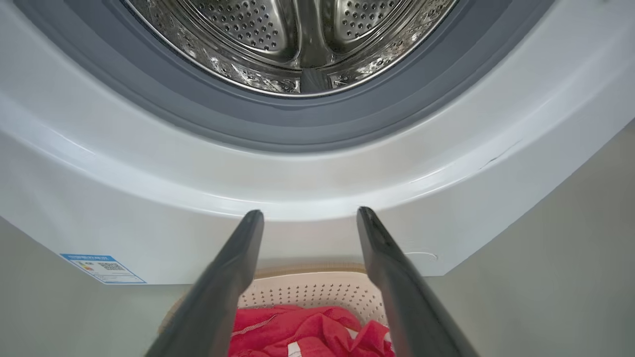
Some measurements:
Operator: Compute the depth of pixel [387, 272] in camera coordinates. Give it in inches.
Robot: 2.8in
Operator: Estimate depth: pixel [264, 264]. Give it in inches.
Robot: 11.6in
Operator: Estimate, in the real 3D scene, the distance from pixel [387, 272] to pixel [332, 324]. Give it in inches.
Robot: 11.4in
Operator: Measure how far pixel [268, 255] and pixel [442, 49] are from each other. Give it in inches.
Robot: 10.6in
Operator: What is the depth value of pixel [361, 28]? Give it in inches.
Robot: 15.9in
